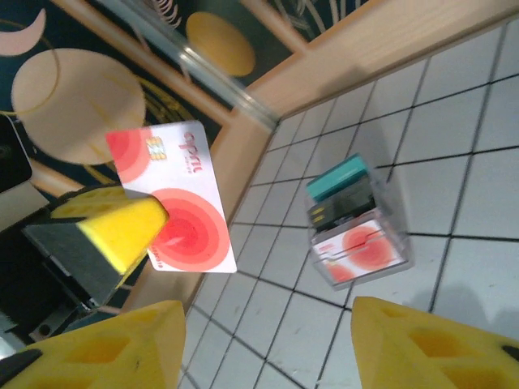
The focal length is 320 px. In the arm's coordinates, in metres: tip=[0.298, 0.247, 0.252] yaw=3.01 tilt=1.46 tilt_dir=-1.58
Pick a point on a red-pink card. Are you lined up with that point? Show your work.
Red-pink card: pixel (163, 161)
Going straight down, the gripper lands: below the picture
Offset right in the picture ≈ -0.029 m
Offset up in the picture ≈ 0.082 m
Picture right, in the arm's axes = (cos(yaw), sin(yaw)) = (cos(3.01), sin(3.01)) = (-0.991, 0.131)
Picture up, in the arm's axes = (-sin(yaw), cos(yaw)) = (-0.131, -0.991)
Move = offset right × picture right + offset up × picture up = -0.029 × (-0.991, 0.131) + 0.082 × (-0.131, -0.991) = (0.018, -0.085) m
New position = tip + move = (0.298, 0.247) + (0.018, -0.085) = (0.316, 0.162) m
Distance to move = √(0.018² + (-0.085)²) = 0.087 m
Lined up (within 0.02 m)? 0.087 ≥ 0.02, so no
